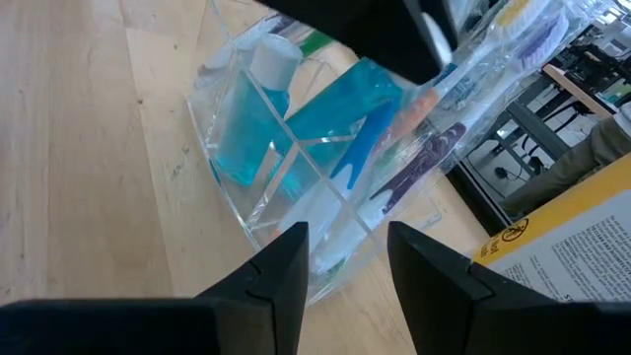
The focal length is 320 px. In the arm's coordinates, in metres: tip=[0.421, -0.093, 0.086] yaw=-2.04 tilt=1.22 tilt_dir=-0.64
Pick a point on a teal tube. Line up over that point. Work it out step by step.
Teal tube: pixel (242, 138)
Going straight down, the gripper lands at: (266, 327)
Gap right in the image ≈ -0.041 m
Gap up in the image ≈ 0.079 m
Image right, in the arm's axes = (cos(yaw), sin(yaw)) = (cos(-2.04), sin(-2.04)) = (-0.452, -0.892)
Image up, in the arm's axes = (-sin(yaw), cos(yaw)) = (0.892, -0.452)
Move = gap right · image right + gap up · image up = -0.041 · (-0.452, -0.892) + 0.079 · (0.892, -0.452) = (0.089, 0.001) m
New position = tip + move = (0.421, -0.093) + (0.089, 0.001) = (0.510, -0.092) m
Distance to move = √(0.089² + 0.001²) = 0.089 m
Lined up before the move (within 0.02 m)? 0.089 ≥ 0.02, so no
